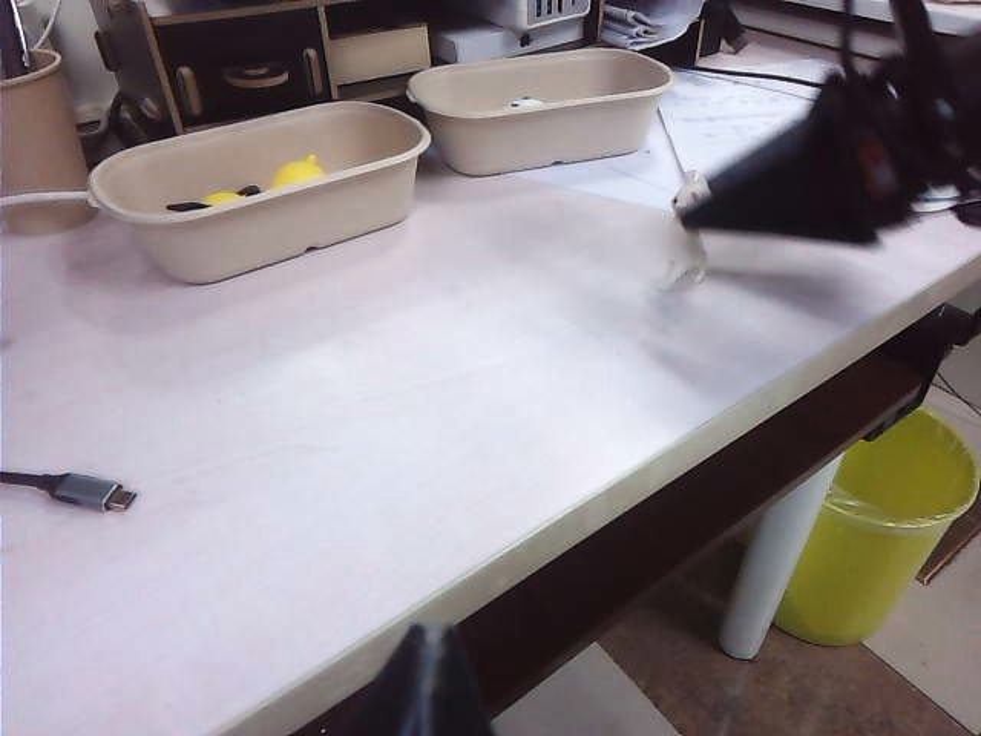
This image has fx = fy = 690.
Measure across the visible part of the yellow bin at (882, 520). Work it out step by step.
Physical size ≈ 35.8 cm
Edge pixels: (792, 635), (947, 425)
Size in pixels = √((947 − 792)² + (635 − 425)²) = 261 px
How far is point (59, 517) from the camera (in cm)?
26.0
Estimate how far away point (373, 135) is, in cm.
46.0
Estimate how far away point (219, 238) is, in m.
0.364
